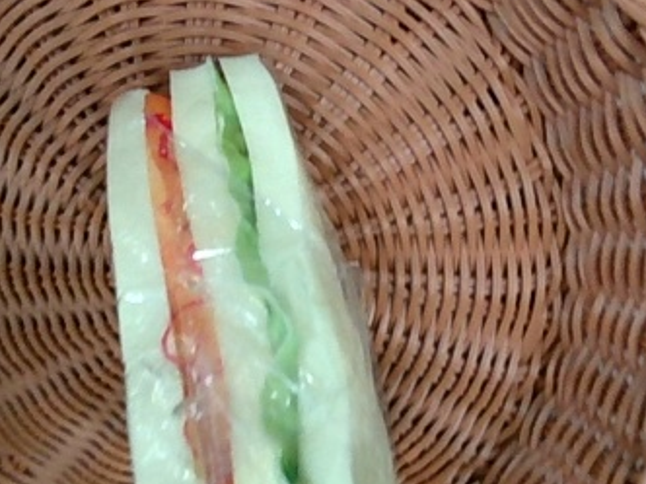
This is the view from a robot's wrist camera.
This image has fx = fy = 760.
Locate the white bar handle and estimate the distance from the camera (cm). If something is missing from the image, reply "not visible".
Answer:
not visible
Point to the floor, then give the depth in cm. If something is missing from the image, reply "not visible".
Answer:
not visible
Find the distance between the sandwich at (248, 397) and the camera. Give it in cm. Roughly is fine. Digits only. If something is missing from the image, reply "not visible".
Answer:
15
